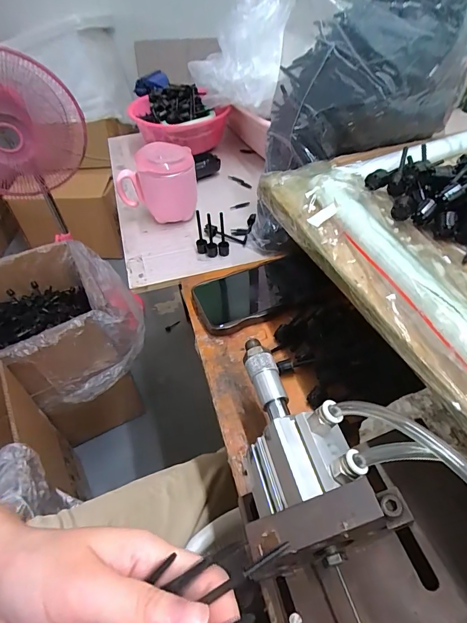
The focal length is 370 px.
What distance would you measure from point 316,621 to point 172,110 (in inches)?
27.86

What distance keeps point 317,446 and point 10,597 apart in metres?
0.168

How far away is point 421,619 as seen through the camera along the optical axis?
0.206 meters

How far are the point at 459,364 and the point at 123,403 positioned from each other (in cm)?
103.2

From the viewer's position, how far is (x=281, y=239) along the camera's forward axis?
0.483 meters

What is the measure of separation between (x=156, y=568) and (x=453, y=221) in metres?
0.289

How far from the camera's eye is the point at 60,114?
90.2 centimetres

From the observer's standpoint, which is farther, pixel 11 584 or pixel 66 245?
pixel 66 245

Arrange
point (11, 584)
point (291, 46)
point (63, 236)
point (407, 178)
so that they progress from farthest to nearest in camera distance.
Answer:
1. point (63, 236)
2. point (291, 46)
3. point (407, 178)
4. point (11, 584)

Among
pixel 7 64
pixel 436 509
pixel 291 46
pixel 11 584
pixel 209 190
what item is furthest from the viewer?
pixel 7 64

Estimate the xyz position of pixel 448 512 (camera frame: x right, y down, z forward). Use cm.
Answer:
(13.4, 12.6, 23.2)

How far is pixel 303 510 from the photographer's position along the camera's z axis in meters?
0.195

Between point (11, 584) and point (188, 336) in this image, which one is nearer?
point (11, 584)

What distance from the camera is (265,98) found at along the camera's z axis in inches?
22.39

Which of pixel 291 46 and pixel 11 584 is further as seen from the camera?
pixel 291 46

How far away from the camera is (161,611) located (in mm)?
158

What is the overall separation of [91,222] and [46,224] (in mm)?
213

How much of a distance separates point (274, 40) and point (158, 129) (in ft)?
0.734

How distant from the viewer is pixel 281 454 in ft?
0.758

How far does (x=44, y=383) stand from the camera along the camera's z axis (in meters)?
0.849

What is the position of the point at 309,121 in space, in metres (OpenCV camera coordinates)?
(0.079, -0.199, 0.387)

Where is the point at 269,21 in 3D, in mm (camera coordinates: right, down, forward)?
(53, -430, 548)

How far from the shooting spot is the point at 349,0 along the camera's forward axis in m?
0.384
